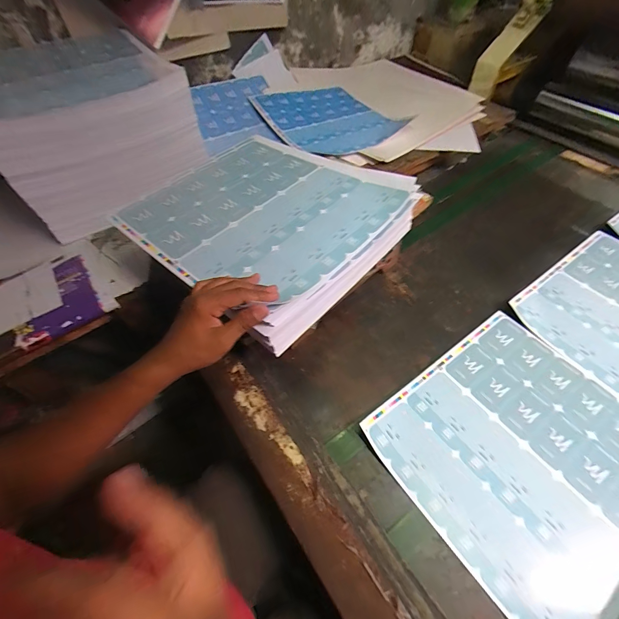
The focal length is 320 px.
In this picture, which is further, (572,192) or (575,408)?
(572,192)

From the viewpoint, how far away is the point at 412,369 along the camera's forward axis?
1.937 ft

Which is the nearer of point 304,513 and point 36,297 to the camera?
point 304,513

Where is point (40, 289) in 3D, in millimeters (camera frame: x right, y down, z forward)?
(-527, -38, 630)

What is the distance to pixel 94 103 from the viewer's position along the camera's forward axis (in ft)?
1.899

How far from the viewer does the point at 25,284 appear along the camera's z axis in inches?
25.22

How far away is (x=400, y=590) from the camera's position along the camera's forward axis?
0.398 m

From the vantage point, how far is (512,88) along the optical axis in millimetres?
1067

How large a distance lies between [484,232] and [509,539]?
65.2 centimetres

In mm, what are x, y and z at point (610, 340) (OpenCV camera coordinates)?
(568, 59, 606)

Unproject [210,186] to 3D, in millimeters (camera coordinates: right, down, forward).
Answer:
(-181, -227, 590)

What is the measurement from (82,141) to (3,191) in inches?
20.19

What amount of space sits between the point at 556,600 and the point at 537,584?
0.021m

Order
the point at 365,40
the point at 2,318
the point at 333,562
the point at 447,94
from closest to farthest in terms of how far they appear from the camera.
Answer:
the point at 333,562, the point at 2,318, the point at 447,94, the point at 365,40

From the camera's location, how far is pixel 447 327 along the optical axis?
2.113ft

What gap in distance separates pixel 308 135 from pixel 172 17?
16.24 inches

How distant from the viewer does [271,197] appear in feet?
1.834

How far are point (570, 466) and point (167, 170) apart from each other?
3.039 feet

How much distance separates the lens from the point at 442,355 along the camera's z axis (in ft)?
1.986

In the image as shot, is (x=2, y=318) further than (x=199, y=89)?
No

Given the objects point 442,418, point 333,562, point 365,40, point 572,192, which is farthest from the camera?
point 365,40

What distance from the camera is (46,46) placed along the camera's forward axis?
828 millimetres

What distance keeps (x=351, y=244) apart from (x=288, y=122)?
26.82 inches
